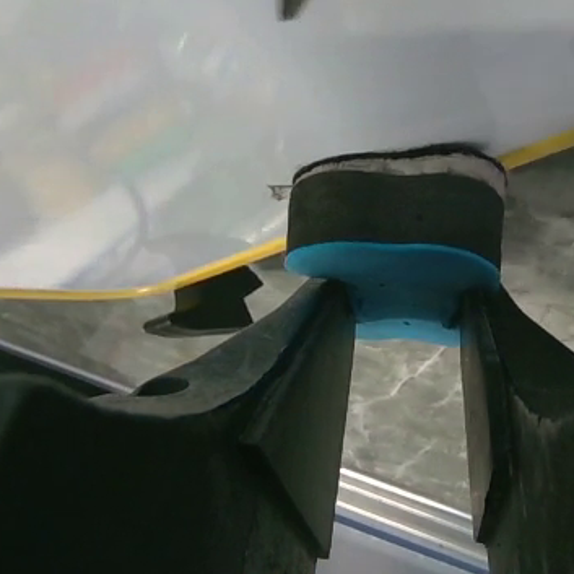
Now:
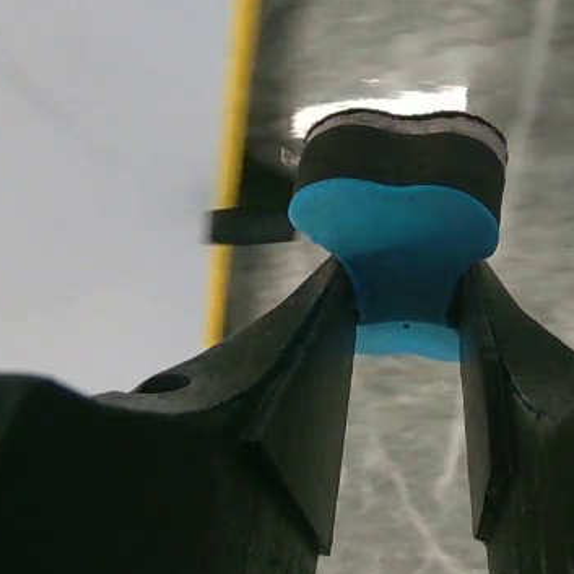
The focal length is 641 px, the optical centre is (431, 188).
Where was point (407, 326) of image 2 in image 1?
moved
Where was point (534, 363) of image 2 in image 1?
on the gripper
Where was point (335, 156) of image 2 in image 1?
moved
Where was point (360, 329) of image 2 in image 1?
on the gripper
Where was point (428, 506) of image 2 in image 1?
hidden
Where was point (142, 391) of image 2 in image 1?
on the gripper
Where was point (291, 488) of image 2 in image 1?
on the gripper
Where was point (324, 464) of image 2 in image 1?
on the gripper
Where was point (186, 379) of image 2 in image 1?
on the gripper
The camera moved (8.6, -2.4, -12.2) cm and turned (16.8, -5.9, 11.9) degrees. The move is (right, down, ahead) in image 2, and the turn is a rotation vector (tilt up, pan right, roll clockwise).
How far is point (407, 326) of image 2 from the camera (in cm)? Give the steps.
Match in image 1: it moved, so can't triangulate
Estimated depth: about 14.1 cm
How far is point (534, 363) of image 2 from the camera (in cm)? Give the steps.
Match in image 1: it moves with the camera, so can't triangulate
Estimated depth: about 8.4 cm
